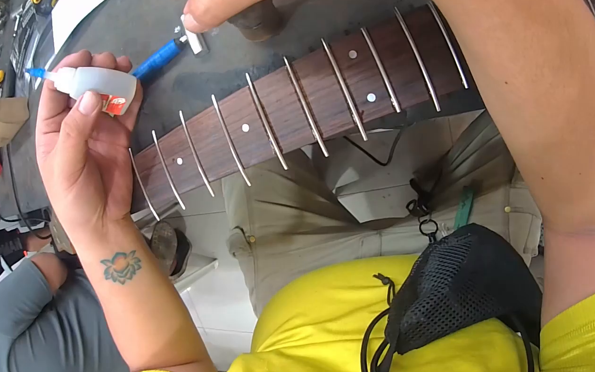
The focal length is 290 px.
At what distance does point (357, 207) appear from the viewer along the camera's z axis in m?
0.97

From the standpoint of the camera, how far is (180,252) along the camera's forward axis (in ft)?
3.74

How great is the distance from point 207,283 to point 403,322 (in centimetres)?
111.8

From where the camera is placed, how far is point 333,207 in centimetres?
47.2

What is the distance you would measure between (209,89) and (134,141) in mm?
100

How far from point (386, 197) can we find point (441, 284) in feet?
2.54

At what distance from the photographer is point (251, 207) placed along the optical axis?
454 millimetres

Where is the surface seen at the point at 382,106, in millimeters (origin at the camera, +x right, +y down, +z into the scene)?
(52, -48, 166)

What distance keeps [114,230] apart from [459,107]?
11.34 inches

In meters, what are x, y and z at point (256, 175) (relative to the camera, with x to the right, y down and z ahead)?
(-0.065, -0.016, 0.459)

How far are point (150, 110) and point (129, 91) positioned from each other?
0.201 feet

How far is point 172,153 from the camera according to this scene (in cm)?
21.4

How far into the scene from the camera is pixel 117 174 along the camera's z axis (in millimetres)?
211

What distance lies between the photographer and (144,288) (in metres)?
0.25

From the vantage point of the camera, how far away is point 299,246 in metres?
0.44

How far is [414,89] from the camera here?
0.518 ft

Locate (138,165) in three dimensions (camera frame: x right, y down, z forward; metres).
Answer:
(-0.140, -0.016, 0.229)
